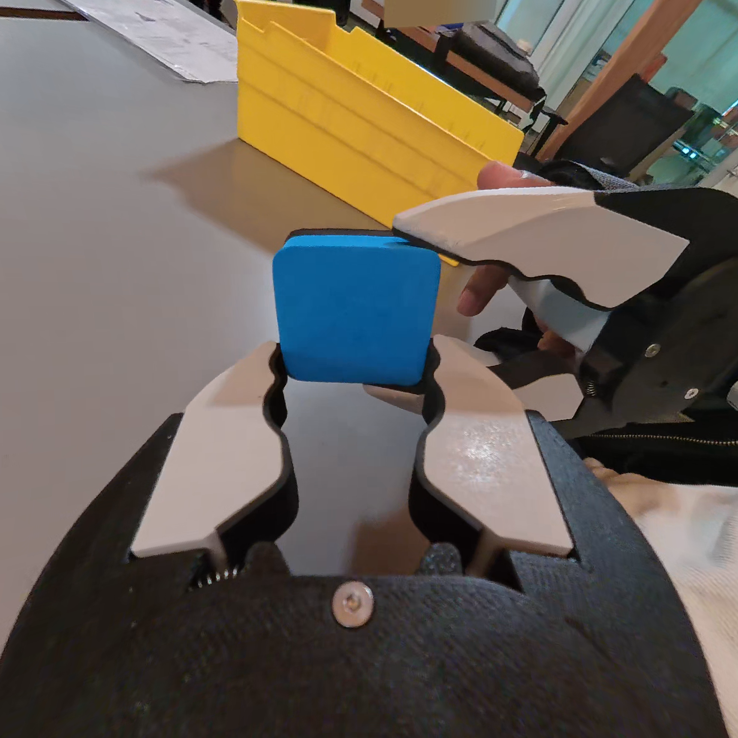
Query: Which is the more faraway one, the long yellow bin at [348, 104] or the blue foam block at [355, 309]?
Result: the long yellow bin
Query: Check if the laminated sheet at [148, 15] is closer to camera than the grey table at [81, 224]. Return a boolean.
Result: false
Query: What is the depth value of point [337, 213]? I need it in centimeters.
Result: 34.5 cm
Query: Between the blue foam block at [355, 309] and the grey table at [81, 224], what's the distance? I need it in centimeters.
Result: 21.4 cm
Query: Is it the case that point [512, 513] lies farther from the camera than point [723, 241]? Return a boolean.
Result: false
